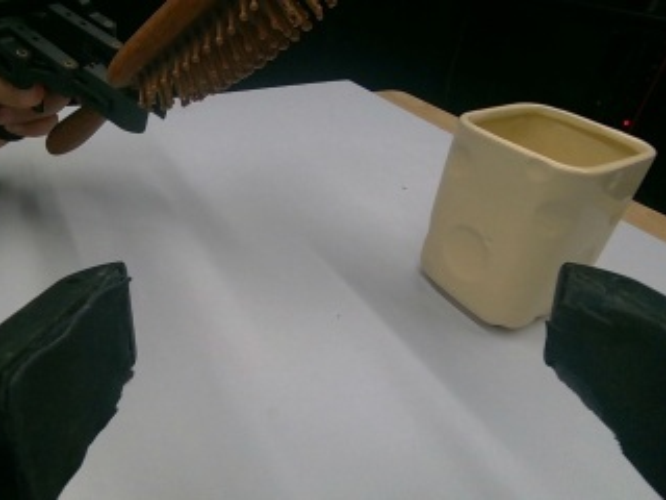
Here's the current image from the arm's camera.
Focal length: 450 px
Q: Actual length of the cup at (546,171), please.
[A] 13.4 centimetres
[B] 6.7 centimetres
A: [A]
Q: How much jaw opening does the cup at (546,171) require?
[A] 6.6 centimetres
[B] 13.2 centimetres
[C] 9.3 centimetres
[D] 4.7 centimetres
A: [C]
